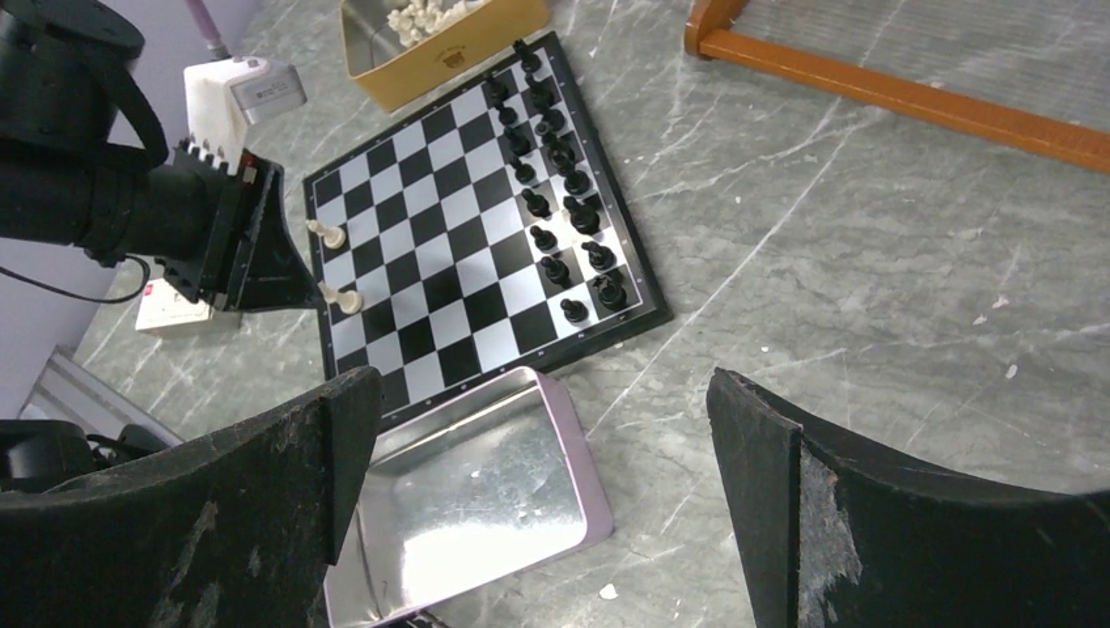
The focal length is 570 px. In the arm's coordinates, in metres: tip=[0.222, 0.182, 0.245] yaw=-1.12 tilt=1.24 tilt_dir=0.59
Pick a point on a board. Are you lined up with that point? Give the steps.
Board: at (460, 319)
Going straight down, the gripper lands at: (698, 459)
Offset right in the picture ~ -0.169 m
Offset up in the picture ~ 0.108 m
Picture right, in the arm's axes = (cos(yaw), sin(yaw)) = (cos(-1.12), sin(-1.12)) = (0.436, -0.900)
Picture up, in the arm's axes = (-sin(yaw), cos(yaw)) = (0.900, 0.436)
Move = offset right * picture right + offset up * picture up = -0.169 * (0.436, -0.900) + 0.108 * (0.900, 0.436) = (0.024, 0.199) m
New position = tip + move = (0.222, 0.182) + (0.024, 0.199) = (0.246, 0.381) m
Length of the move = sqrt(0.024**2 + 0.199**2) = 0.200 m
Lined up (within 0.02 m)? 0.200 >= 0.02, so no
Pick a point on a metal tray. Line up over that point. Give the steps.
Metal tray: at (483, 503)
Going straight down, the gripper lands at: (698, 459)
Offset right in the picture ~ -0.151 m
Offset up in the picture ~ -0.026 m
Picture right, in the arm's axes = (cos(yaw), sin(yaw)) = (cos(-1.12), sin(-1.12)) = (0.436, -0.900)
Picture up, in the arm's axes = (-sin(yaw), cos(yaw)) = (0.900, 0.436)
Move = offset right * picture right + offset up * picture up = -0.151 * (0.436, -0.900) + (-0.026) * (0.900, 0.436) = (-0.089, 0.125) m
New position = tip + move = (0.222, 0.182) + (-0.089, 0.125) = (0.133, 0.307) m
Length of the move = sqrt((-0.089)**2 + 0.125**2) = 0.153 m
Lined up to begin with (within 0.02 m)? 0.153 >= 0.02, so no
